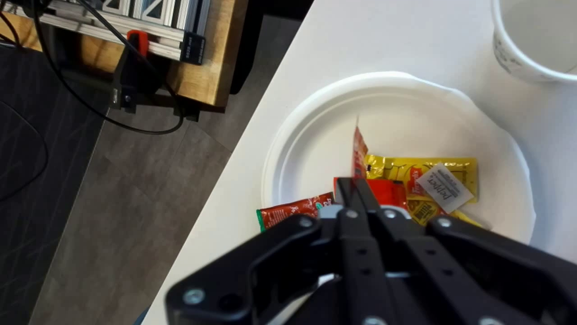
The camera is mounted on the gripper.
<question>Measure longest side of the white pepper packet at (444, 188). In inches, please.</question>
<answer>I'd guess 1.5 inches.</answer>
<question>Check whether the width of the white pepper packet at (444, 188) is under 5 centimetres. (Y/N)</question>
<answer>Y</answer>
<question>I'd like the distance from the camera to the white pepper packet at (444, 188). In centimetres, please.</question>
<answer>Depth: 27.2 centimetres.</answer>
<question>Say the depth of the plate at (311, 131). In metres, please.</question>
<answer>0.310 metres or so.</answer>
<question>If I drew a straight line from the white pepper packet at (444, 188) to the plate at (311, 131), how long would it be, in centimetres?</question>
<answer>Estimated: 12.4 centimetres.</answer>
